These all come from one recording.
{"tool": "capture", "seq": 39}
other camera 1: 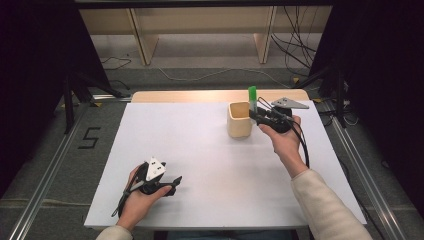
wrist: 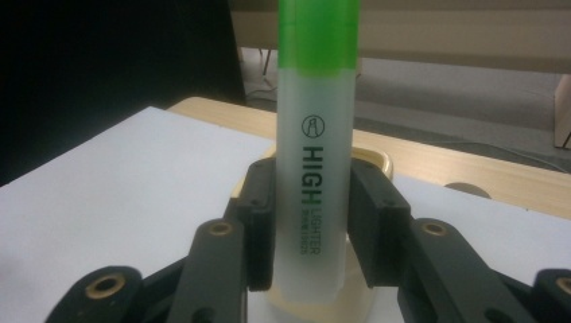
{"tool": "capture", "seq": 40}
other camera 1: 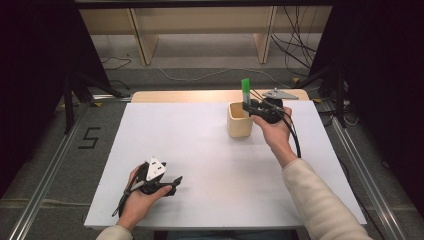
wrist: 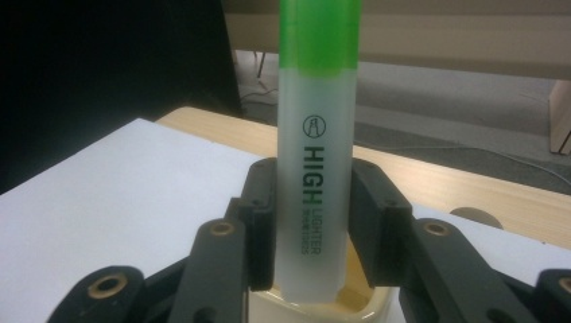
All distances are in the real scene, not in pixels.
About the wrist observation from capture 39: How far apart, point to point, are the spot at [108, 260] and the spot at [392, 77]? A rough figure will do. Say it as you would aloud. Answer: two thousand one hundred eighty-five millimetres
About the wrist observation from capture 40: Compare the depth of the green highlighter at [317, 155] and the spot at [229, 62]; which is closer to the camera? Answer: the green highlighter at [317, 155]
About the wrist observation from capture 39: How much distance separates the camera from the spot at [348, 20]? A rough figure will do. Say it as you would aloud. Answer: seventy-nine millimetres
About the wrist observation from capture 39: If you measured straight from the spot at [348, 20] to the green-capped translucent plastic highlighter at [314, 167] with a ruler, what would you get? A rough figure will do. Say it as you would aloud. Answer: forty-one millimetres
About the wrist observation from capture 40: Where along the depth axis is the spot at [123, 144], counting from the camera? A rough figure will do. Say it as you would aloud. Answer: four hundred sixty-five millimetres
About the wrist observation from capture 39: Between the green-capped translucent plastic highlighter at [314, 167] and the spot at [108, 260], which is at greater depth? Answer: the spot at [108, 260]
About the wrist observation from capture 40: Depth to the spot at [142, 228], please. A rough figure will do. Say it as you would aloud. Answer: three hundred twenty-one millimetres
